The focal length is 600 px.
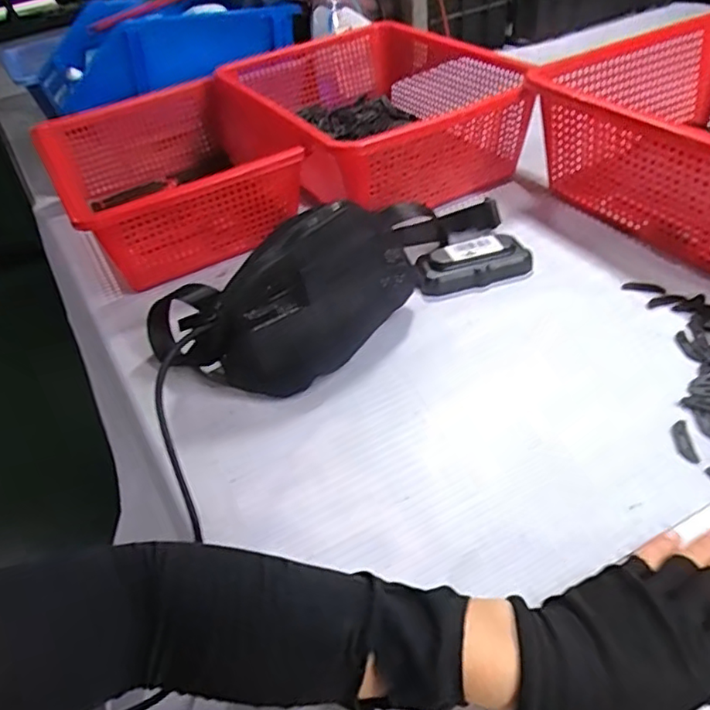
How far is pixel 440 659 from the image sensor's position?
0.277 meters

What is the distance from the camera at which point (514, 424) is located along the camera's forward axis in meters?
0.445

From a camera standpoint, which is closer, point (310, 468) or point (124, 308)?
point (310, 468)

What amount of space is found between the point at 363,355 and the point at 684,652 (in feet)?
0.989

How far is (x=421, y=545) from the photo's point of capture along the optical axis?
37.5cm

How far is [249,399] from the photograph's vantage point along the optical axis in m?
0.482

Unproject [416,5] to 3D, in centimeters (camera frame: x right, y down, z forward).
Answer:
(10.4, -58.9, 101.8)

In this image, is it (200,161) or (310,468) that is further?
(200,161)

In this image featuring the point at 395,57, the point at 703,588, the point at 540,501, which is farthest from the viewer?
the point at 395,57

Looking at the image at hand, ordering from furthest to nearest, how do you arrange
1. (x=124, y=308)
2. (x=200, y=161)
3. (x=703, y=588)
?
(x=200, y=161), (x=124, y=308), (x=703, y=588)

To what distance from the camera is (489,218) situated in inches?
25.12

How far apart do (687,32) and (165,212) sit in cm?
64.5

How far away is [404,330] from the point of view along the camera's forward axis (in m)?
0.537

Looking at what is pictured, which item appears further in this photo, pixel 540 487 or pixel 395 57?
pixel 395 57

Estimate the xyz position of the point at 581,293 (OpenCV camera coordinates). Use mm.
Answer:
(209, -57, 556)

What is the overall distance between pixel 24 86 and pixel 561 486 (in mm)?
1034

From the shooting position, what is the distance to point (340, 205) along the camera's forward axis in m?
0.506

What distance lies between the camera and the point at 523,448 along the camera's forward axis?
1.407ft

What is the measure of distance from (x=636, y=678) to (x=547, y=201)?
53.1 cm

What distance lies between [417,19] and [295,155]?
0.576 meters

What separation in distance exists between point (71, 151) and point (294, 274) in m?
0.474

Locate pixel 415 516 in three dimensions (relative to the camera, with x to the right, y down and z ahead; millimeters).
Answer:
(39, 104, 390)

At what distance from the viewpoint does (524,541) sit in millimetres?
371
